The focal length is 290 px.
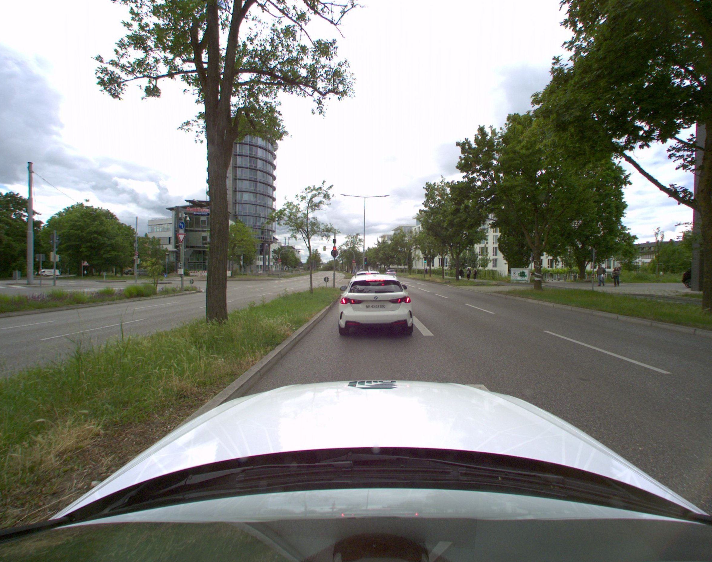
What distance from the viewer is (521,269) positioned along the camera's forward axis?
28.8 m

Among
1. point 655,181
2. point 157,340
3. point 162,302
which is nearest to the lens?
point 157,340

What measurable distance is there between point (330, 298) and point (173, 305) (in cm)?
787

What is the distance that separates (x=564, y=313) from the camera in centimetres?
968

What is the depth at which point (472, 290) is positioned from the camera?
20833 millimetres

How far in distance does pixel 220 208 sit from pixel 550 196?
17.6m

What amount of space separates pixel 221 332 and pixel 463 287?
75.1 ft

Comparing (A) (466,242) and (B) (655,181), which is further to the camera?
(A) (466,242)

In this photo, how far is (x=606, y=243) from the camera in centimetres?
2752

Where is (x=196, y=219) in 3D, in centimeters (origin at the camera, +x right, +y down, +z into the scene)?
(-3766, -1452, 7049)

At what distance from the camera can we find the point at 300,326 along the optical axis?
762 cm

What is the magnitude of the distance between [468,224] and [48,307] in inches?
908

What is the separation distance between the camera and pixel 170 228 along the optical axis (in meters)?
66.4

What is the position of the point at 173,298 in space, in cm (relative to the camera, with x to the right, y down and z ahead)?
(-1171, 107, 1939)

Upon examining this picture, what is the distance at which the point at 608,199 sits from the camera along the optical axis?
27.0m

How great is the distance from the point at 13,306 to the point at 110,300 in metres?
4.25

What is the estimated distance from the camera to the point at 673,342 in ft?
18.9

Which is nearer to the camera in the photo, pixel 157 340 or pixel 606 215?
pixel 157 340

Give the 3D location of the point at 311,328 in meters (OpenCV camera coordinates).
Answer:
(-1.20, 1.26, 8.09)

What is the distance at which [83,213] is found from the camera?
49.2m

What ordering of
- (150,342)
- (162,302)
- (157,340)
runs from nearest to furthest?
(150,342) → (157,340) → (162,302)

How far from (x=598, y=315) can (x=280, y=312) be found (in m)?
10.1
